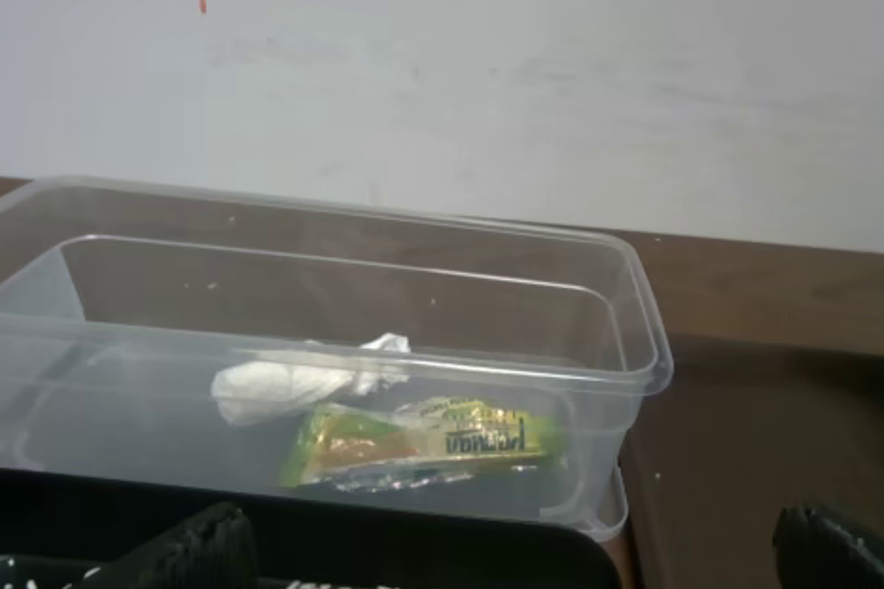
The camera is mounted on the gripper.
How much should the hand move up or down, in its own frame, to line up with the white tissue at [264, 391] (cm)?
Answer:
down 6.5cm
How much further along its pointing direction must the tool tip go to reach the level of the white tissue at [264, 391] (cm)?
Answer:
approx. 14.1cm
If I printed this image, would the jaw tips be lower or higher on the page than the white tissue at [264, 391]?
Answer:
lower
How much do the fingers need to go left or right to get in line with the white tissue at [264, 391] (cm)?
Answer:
left 10.2cm
